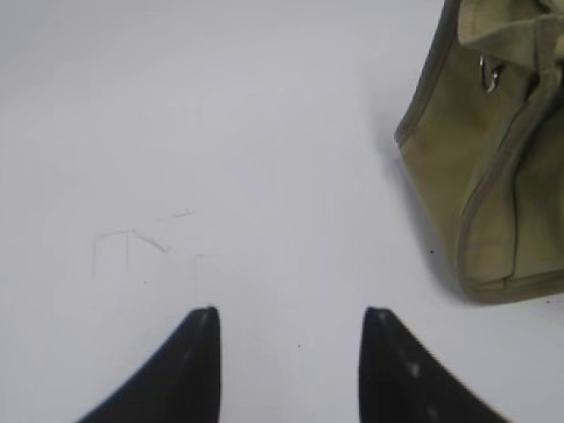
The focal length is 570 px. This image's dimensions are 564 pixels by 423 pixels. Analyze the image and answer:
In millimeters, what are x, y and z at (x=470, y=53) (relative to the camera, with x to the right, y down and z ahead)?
(106, -89, 323)

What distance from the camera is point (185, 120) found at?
50.8 centimetres

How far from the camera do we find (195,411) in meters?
0.092

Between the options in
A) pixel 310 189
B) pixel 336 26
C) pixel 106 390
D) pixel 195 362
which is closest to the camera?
pixel 195 362

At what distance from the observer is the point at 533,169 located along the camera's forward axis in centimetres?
32.4

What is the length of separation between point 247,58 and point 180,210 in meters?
0.201

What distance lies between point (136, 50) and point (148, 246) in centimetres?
25.7

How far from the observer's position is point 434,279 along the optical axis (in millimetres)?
388

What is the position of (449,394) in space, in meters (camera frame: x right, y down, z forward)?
(0.025, 0.027, 0.086)

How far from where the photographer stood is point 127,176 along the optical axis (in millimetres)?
466

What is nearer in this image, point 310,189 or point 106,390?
point 106,390

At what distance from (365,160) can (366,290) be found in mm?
125

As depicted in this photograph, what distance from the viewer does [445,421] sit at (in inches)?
3.08

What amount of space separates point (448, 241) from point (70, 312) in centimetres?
25.5

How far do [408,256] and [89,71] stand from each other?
1.194 feet

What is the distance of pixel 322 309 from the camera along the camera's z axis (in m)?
0.377

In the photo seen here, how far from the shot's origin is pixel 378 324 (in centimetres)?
11.3

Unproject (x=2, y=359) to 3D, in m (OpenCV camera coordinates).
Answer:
(-0.176, 0.093, 0.365)

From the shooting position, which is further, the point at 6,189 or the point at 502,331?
the point at 6,189

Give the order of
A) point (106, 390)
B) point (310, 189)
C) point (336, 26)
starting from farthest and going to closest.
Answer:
point (336, 26) → point (310, 189) → point (106, 390)

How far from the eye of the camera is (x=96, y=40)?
59.9 cm

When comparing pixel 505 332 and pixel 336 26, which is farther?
pixel 336 26

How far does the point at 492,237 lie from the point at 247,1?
418mm
